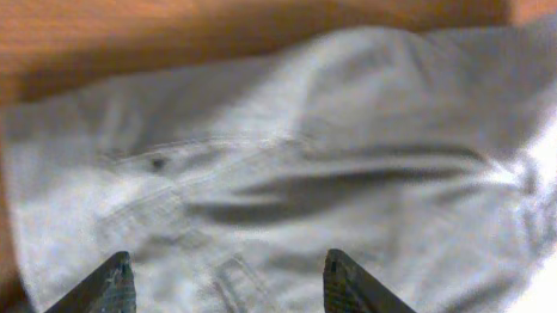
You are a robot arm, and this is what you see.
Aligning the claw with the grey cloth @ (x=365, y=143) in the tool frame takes 102 millimetres right and 64 millimetres down.
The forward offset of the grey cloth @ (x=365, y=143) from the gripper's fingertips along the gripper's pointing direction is 192 millimetres.
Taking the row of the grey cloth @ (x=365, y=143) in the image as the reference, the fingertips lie below it.
